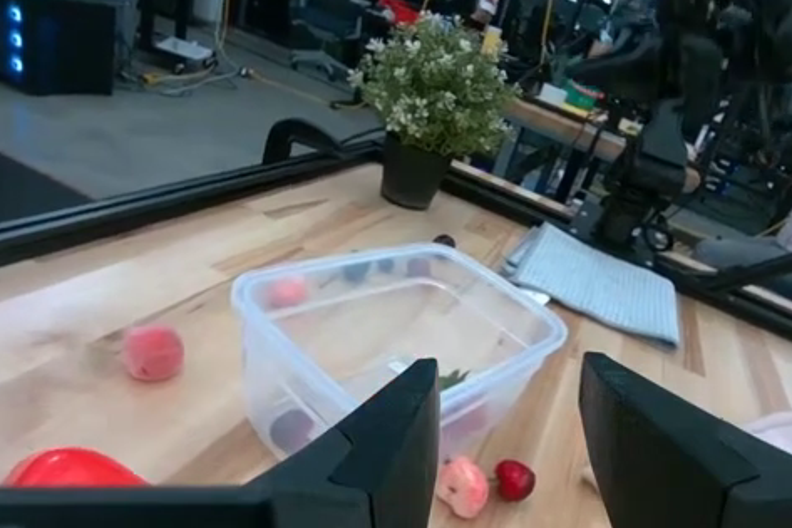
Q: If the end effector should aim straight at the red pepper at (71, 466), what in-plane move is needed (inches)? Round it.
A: left 6 in / down 3 in
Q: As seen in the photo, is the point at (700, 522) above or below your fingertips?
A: below
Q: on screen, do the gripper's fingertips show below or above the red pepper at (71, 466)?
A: above
